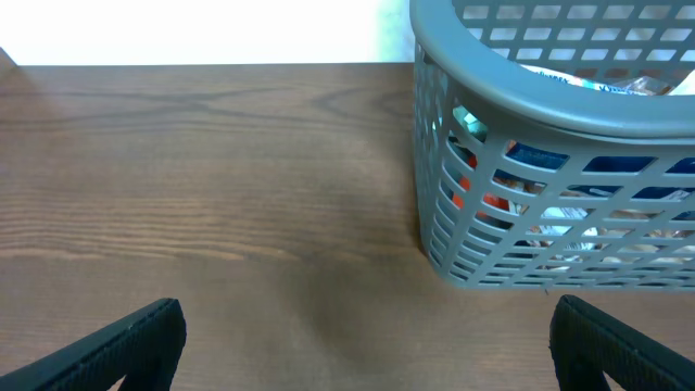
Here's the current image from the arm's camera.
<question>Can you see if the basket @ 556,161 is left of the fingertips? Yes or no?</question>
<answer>no</answer>
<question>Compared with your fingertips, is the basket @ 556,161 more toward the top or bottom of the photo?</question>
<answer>top</answer>
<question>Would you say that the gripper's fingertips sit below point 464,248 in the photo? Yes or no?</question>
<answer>yes</answer>
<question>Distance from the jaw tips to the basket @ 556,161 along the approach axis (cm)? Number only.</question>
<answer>8.5</answer>
